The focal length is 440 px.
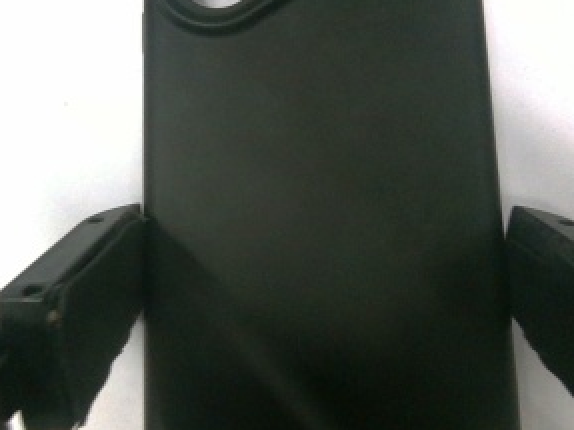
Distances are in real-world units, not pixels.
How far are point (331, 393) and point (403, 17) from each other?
7.5 cm

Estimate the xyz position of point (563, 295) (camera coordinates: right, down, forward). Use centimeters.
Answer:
(4.5, 1.3, 7.2)

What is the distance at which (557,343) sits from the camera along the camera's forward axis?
0.074 meters

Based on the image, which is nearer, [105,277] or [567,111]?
[105,277]

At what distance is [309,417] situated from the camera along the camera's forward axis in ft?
0.276

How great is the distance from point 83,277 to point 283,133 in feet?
0.146

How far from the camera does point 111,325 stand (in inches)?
2.91

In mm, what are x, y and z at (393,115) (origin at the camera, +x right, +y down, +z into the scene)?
(21, -20, 85)

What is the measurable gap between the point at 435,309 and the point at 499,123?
4.8cm

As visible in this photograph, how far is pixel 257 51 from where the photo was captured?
85 millimetres

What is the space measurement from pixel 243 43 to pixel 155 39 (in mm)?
18

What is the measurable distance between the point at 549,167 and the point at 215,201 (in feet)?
0.253

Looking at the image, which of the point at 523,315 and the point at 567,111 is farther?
the point at 567,111

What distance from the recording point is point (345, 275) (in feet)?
0.279

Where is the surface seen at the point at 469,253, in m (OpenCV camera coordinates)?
(0.035, 0.007, 0.084)

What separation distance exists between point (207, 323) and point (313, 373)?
0.90 inches

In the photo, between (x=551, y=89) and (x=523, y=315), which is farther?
(x=551, y=89)

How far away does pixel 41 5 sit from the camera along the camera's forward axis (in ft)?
0.340

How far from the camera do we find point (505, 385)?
0.277 ft

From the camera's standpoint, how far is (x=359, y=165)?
3.35 inches

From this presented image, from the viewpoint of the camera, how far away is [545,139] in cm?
10.2
